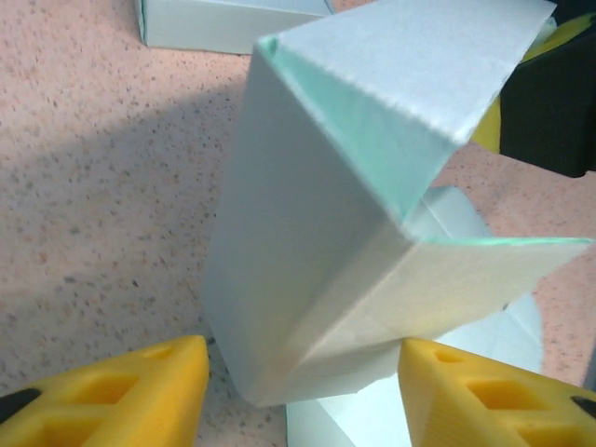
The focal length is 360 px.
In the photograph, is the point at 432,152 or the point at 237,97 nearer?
the point at 432,152

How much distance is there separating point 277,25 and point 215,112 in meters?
0.092

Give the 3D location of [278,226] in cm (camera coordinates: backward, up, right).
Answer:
(-7.2, -0.1, -0.4)

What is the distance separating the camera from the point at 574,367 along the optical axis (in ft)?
0.844

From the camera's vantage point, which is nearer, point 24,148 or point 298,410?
point 298,410

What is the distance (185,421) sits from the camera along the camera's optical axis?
0.257 feet

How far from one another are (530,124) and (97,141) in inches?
8.98

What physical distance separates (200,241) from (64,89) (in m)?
0.132

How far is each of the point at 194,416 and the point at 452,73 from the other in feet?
0.306

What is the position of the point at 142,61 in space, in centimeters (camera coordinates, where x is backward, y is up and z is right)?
(-25.7, 11.5, -11.2)

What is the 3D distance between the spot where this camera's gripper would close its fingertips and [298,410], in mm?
101

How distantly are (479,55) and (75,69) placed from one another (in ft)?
0.818

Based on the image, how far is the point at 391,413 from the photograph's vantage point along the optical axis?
0.183 m

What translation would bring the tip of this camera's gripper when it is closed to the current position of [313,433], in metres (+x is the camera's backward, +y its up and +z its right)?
(-0.080, -0.067, 0.006)

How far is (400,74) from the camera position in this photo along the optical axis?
64 millimetres

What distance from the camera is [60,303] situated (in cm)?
16.8

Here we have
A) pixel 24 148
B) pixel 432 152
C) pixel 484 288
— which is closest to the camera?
pixel 432 152

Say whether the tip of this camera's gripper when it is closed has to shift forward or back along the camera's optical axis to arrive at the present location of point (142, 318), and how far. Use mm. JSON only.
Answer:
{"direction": "forward", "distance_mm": 85}

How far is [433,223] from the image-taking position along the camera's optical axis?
8.68 inches

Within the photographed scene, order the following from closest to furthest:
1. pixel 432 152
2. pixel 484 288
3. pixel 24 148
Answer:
1. pixel 432 152
2. pixel 484 288
3. pixel 24 148

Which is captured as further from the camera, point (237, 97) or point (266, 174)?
point (237, 97)

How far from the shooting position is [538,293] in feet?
0.924

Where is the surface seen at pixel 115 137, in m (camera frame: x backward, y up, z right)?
(-0.221, 0.053, -0.112)

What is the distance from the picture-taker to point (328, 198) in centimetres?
6.0

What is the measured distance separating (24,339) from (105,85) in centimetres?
16.3

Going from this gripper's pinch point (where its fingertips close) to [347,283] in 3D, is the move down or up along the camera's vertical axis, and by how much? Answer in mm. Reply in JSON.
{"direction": "up", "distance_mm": 24}

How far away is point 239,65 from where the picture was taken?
291mm
